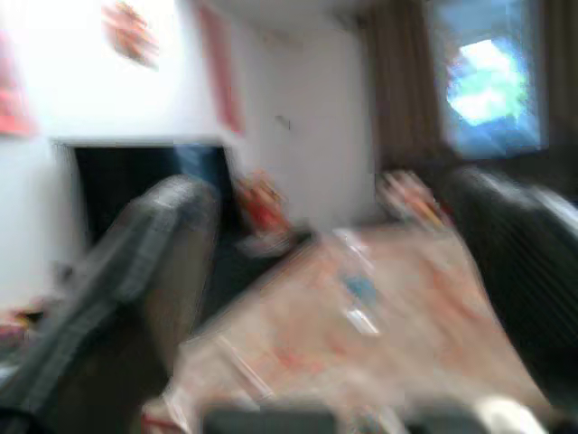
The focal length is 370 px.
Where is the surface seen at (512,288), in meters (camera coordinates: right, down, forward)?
(0.046, 0.016, 0.074)

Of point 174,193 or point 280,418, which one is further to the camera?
point 174,193

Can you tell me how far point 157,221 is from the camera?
0.232 ft

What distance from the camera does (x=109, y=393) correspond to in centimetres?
6.4

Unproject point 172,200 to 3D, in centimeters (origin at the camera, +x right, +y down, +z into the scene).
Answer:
(-2.5, -0.3, 7.9)

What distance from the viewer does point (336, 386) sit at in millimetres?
473

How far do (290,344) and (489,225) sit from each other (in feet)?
1.821

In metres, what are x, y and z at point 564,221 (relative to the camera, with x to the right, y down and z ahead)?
(0.049, 0.002, 0.064)

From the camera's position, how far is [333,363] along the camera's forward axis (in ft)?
1.726

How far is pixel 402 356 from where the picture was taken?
0.527 meters

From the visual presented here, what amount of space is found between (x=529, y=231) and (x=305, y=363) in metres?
0.515

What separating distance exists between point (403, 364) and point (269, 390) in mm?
188

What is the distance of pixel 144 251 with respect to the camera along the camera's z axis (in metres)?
0.065

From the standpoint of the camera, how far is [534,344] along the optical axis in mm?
70

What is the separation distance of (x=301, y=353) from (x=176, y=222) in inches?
21.04

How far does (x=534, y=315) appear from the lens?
6.9 cm

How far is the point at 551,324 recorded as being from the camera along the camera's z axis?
6.5 centimetres
